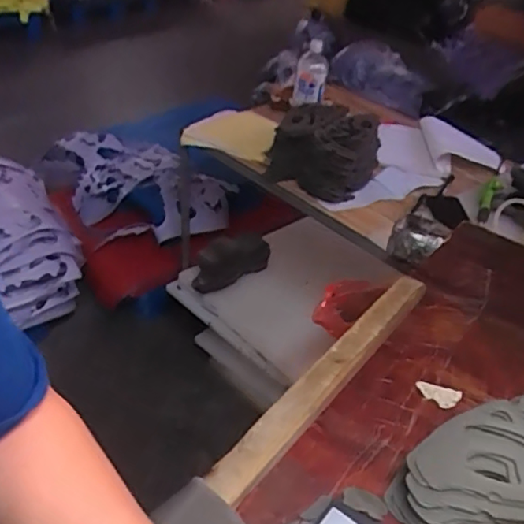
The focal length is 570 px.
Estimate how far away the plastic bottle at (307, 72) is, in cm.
139.0
